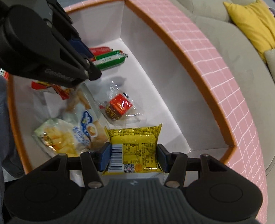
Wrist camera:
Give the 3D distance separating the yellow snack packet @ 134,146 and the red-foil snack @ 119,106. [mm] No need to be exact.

70 millimeters

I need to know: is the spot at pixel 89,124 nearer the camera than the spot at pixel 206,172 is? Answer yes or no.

No

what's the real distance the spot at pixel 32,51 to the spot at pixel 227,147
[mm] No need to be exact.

209 millimeters

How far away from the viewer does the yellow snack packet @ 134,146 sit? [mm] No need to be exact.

137 millimeters

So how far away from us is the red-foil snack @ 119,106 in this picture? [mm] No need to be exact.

187 millimeters

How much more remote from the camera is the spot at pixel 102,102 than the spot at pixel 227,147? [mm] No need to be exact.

93 millimeters

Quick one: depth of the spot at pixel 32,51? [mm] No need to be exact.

49 millimeters

